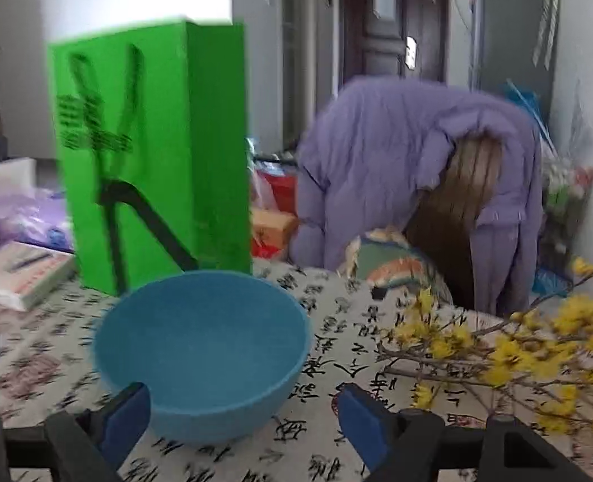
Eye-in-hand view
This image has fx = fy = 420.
> How far back from the lens is the white box at pixel (26,275)?
A. 0.404 m B. 0.073 m C. 0.228 m D. 0.129 m
A
> Give me the depth of the green paper bag at pixel (155,152).
A. 0.952 m B. 0.186 m C. 0.320 m D. 0.552 m
C
> For this photo, is point (546,113) or the purple jacket at pixel (412,168) closer to the camera?
A. point (546,113) B. the purple jacket at pixel (412,168)
B
> I'd like the distance from the camera to point (279,299).
A. 0.834 m B. 0.506 m C. 0.307 m
C
> I'd like to know the distance between the white box at pixel (26,275) and the green paper bag at pixel (155,152).
A. 0.238 m B. 0.114 m
A
